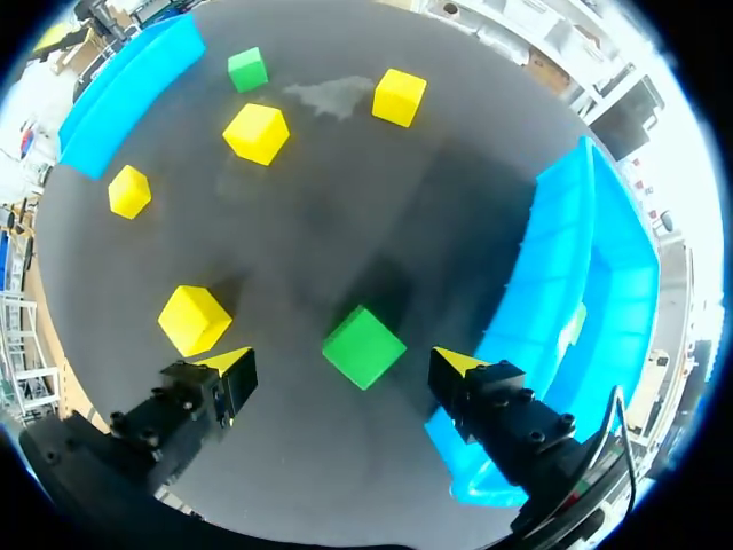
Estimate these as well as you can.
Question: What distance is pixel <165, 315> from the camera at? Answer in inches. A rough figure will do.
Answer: 4 in.

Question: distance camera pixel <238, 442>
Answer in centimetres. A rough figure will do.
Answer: 13 cm.

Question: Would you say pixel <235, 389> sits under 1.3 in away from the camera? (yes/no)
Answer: No.

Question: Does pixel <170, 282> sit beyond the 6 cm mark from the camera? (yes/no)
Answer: Yes.

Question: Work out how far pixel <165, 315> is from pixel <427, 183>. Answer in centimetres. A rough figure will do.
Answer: 19 cm.

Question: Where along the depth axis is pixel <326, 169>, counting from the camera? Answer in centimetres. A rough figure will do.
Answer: 15 cm.

